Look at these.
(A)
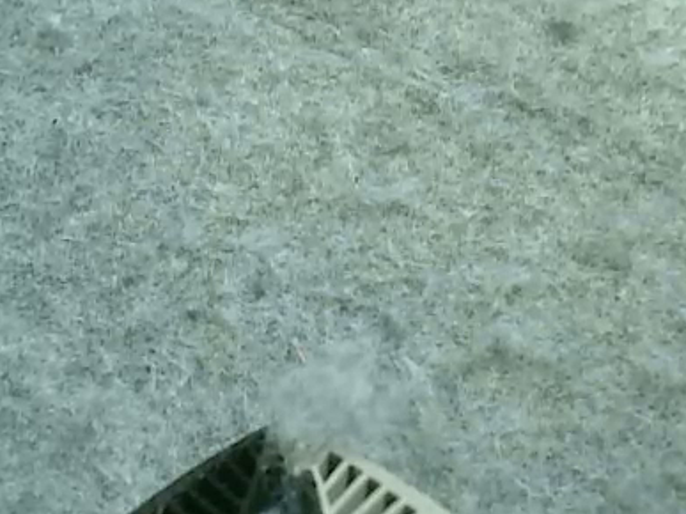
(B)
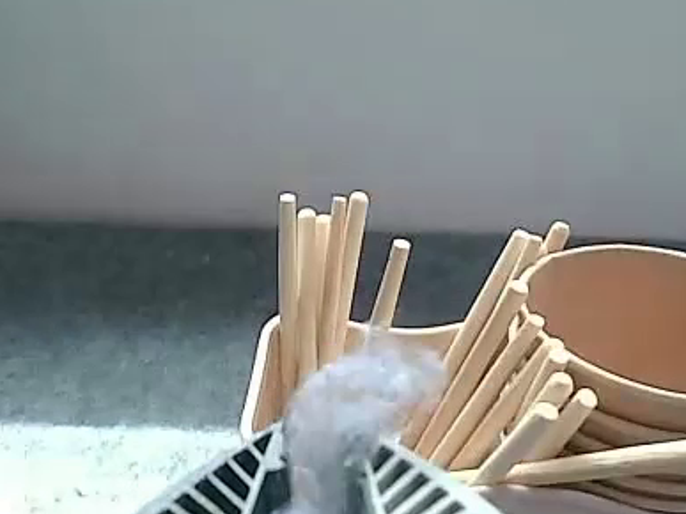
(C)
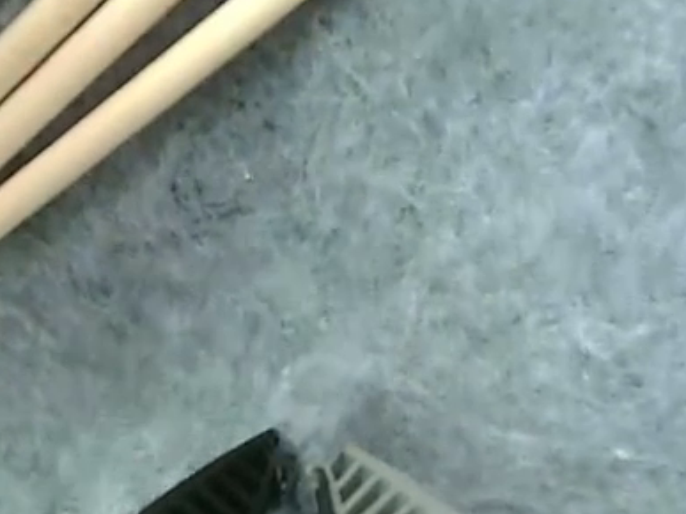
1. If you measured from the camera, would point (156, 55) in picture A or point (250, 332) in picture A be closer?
point (250, 332) in picture A
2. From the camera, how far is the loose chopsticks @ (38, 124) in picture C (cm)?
11.1cm
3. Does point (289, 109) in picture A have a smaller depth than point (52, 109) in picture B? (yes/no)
yes
